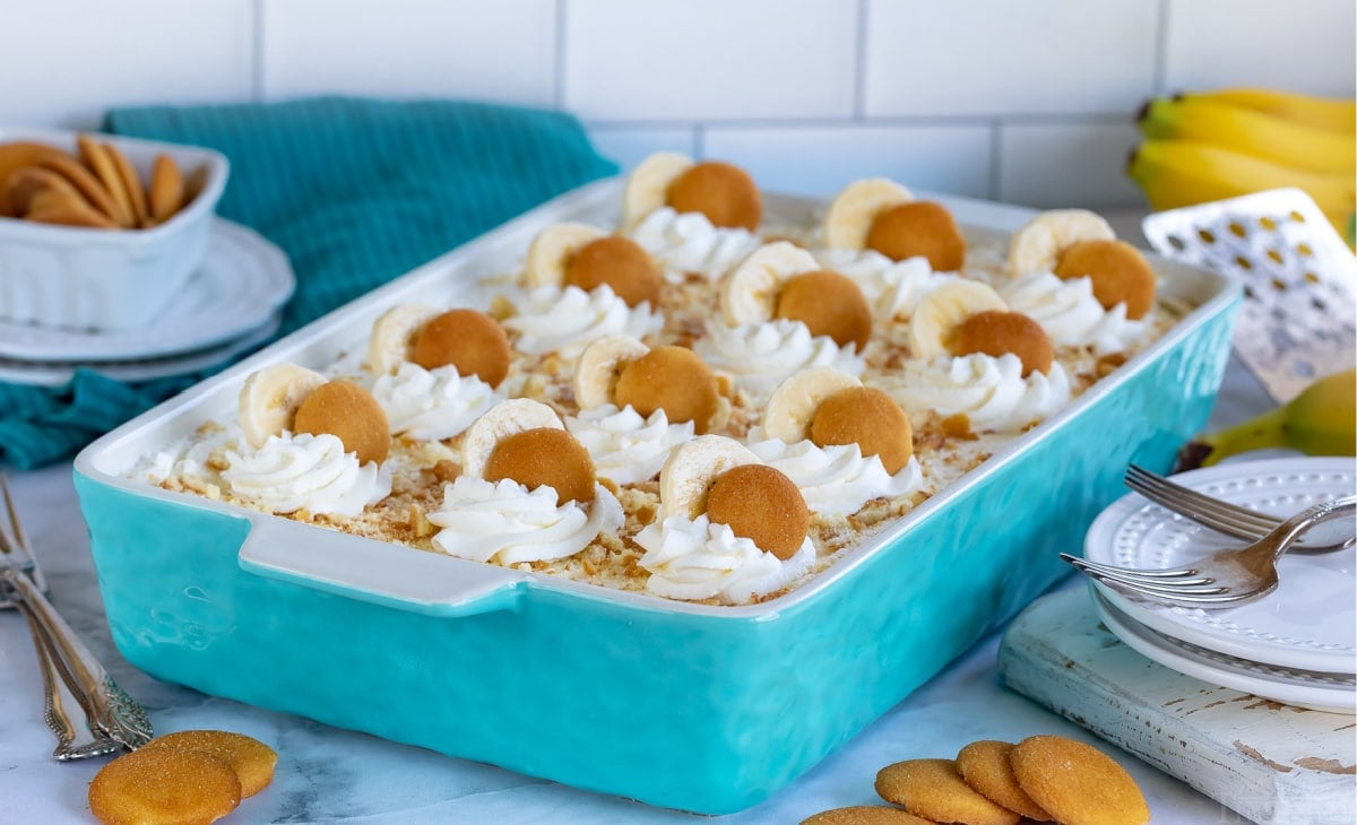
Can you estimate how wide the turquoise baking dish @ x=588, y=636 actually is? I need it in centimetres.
19.8 cm.
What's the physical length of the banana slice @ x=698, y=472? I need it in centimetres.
3.3 cm.
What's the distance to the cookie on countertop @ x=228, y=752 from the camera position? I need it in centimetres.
87.9 cm.
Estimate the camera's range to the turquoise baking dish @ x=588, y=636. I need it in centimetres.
83.3 cm.
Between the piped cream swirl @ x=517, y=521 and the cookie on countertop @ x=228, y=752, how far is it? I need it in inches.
4.8 in.
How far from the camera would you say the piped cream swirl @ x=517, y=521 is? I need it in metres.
0.899 m.
